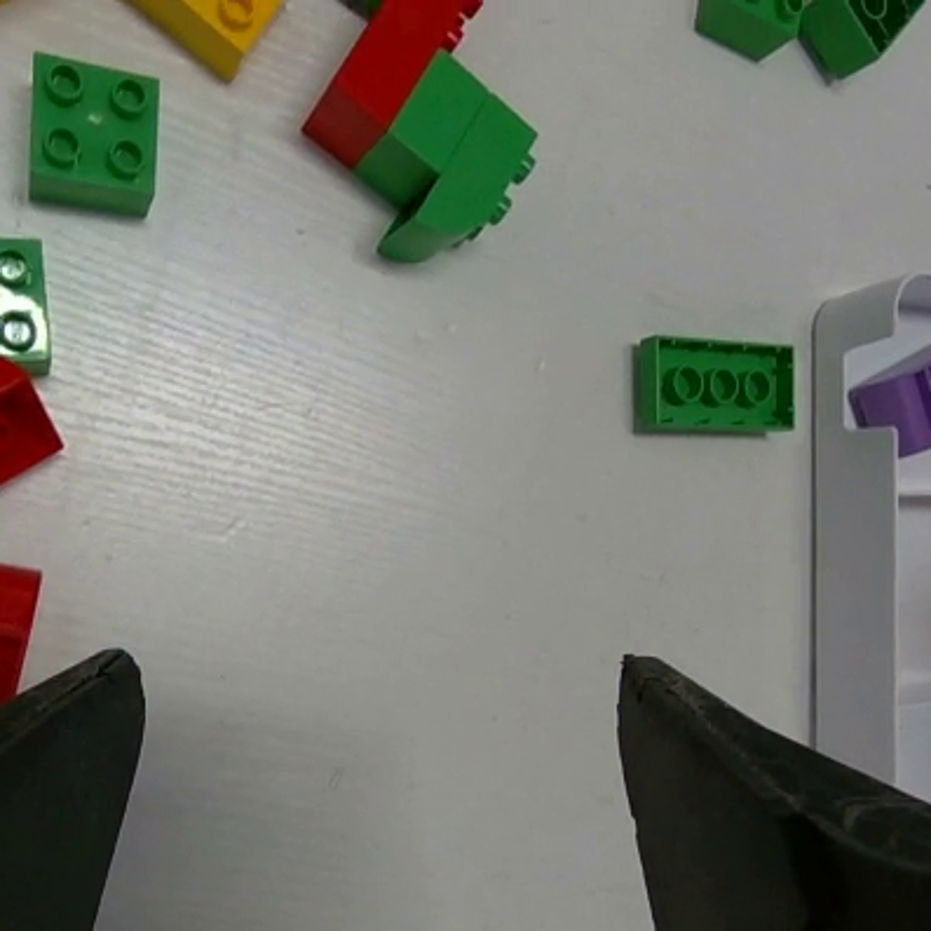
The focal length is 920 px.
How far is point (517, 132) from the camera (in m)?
0.27
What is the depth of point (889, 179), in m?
0.38
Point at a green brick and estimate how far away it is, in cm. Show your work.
Pixel: (94, 116)
Opposite edges: (89, 207), (97, 67)
Apparent size = sqrt((97 - 89)**2 + (207 - 67)**2) = 140 px
True size ~ 3.5 cm
Depth = focal length * true size / apparent size = 920 * 3.5 / 140 = 23.0 cm
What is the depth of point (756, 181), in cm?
34.8
